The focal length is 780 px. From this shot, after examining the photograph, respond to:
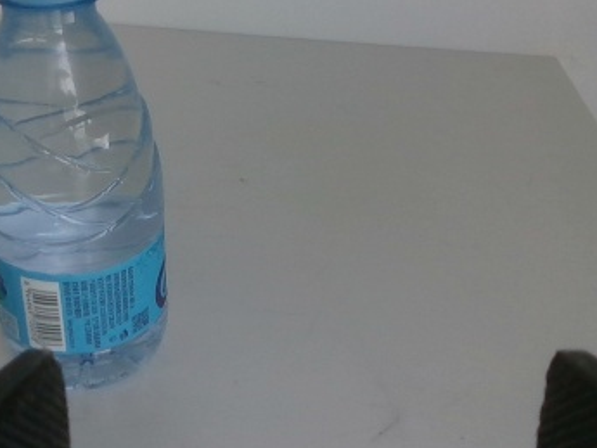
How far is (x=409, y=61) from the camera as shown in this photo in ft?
1.97

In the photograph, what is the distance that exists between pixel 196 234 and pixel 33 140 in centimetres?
15.2

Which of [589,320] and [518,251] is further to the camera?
[518,251]

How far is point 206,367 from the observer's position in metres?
0.31

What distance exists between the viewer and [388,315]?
13.69 inches

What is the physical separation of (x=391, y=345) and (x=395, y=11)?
34.6 centimetres

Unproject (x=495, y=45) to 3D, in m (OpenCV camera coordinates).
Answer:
(0.154, -0.139, 0.617)

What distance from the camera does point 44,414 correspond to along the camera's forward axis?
106 millimetres

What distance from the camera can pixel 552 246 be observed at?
40.4 centimetres

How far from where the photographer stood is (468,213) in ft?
1.39

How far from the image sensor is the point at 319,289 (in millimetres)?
359

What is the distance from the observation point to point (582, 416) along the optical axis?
10.7 cm

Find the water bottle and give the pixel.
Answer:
[73,168]

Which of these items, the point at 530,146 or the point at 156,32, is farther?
the point at 156,32

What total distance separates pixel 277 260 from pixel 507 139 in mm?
203

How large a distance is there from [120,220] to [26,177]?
35 millimetres

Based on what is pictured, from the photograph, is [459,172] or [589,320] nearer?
[589,320]

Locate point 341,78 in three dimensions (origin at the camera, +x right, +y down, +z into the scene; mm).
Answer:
(31, -105, 566)
